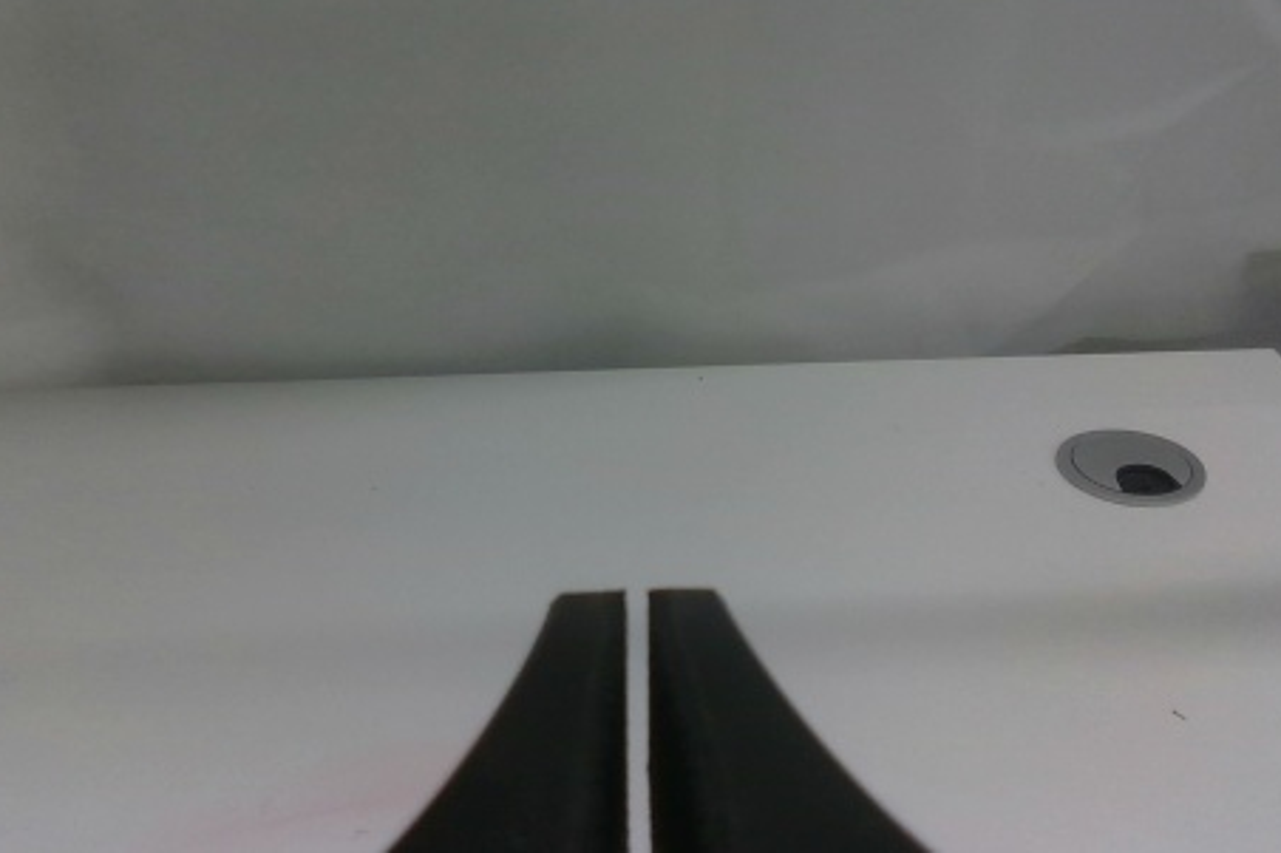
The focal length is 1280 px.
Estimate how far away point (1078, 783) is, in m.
0.364
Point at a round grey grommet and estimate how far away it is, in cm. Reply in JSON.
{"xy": [1135, 469], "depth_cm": 50.4}
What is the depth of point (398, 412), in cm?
58.6
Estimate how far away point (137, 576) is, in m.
0.478
